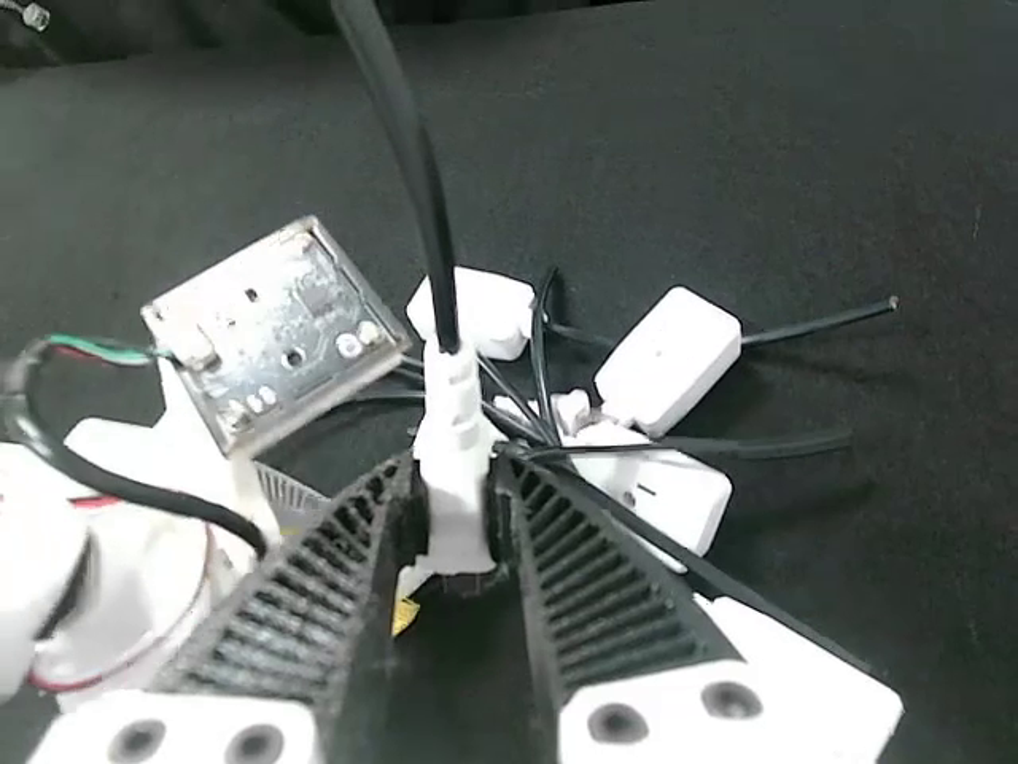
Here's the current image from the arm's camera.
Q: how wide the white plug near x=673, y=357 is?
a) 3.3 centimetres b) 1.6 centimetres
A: a
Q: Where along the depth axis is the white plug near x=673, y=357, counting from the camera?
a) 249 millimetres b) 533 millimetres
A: a
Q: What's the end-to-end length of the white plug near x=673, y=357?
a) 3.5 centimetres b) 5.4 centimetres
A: b
